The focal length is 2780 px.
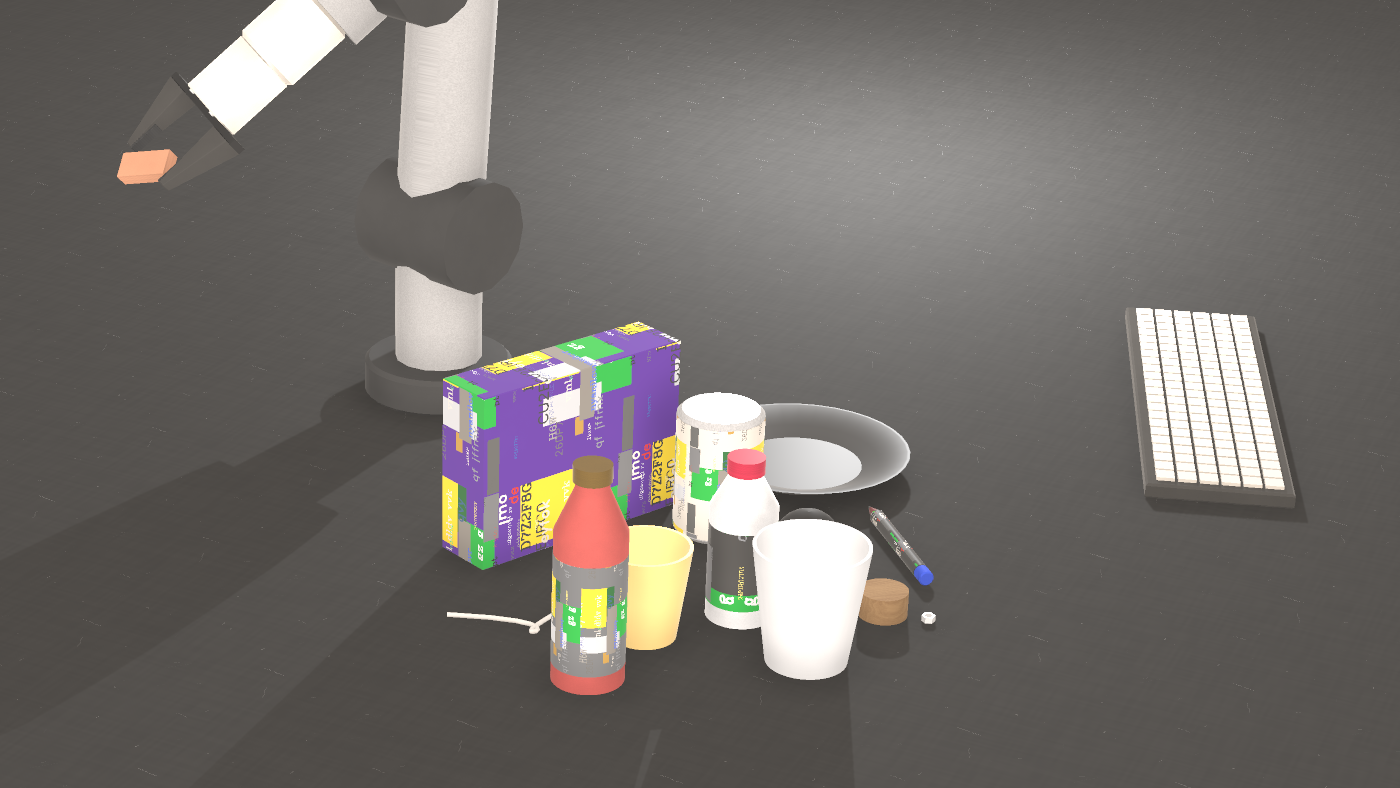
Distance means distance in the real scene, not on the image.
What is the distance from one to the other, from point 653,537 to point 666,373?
206 millimetres

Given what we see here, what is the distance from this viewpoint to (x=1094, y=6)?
3968 millimetres

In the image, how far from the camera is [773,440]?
2.512 m

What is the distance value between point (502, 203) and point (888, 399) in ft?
1.352

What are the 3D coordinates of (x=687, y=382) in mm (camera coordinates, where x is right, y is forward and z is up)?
(-12, 2638, 11)

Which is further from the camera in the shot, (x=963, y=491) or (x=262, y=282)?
(x=262, y=282)

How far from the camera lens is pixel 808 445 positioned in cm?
250.4

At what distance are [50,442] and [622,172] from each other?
940mm

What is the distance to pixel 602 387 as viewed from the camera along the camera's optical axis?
7.497 feet

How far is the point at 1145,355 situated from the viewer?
2.702m

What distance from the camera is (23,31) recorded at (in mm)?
3638

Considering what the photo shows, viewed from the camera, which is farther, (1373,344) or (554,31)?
(554,31)

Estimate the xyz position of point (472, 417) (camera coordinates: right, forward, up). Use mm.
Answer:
(-181, 2218, -19)

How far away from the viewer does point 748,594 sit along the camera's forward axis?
2.172 metres

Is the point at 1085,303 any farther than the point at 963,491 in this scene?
Yes

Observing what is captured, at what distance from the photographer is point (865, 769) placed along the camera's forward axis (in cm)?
199.4

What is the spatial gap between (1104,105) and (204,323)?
4.300 feet

